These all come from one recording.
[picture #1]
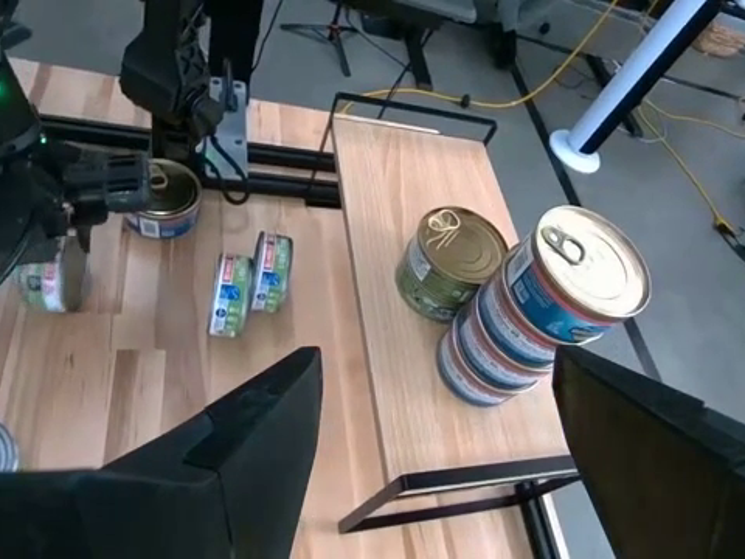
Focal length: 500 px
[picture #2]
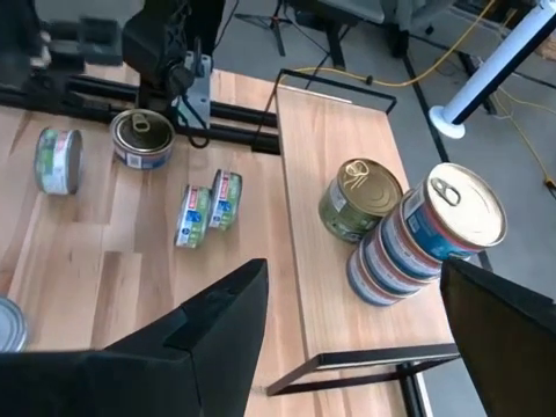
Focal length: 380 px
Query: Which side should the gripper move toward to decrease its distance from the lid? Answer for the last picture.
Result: Right.
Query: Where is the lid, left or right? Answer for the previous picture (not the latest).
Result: Right.
